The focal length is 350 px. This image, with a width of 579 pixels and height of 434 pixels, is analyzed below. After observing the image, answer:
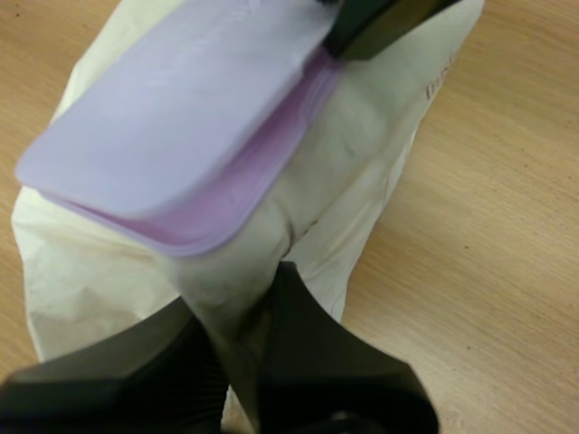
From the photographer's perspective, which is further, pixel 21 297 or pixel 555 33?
pixel 555 33

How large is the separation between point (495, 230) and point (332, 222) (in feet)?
0.227

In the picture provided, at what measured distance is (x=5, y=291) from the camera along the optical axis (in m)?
0.133

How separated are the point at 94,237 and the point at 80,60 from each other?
0.092 meters

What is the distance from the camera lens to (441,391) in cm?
12.7

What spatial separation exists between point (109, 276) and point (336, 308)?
9.4 cm

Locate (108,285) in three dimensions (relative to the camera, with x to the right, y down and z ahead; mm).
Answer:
(-77, 29, 143)

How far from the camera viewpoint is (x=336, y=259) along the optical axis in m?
0.151

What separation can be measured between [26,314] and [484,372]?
17.6cm

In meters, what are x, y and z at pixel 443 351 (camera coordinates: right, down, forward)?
(0.056, 0.051, 0.132)

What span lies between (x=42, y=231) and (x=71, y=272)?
0.071 ft

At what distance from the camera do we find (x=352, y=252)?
15.1cm

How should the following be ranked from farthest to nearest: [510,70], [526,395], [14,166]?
1. [510,70]
2. [14,166]
3. [526,395]

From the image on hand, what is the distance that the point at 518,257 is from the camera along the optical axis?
0.474ft

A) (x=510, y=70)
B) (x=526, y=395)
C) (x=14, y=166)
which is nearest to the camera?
(x=526, y=395)

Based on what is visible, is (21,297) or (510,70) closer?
(21,297)

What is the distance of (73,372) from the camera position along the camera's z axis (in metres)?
0.055

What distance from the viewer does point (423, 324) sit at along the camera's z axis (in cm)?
13.5

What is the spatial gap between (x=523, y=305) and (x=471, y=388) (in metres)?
0.039

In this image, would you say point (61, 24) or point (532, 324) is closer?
point (532, 324)

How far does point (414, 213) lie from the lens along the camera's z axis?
0.151 metres

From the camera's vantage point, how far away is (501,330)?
0.442ft

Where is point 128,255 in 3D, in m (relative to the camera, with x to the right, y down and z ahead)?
(-0.069, 0.016, 0.144)
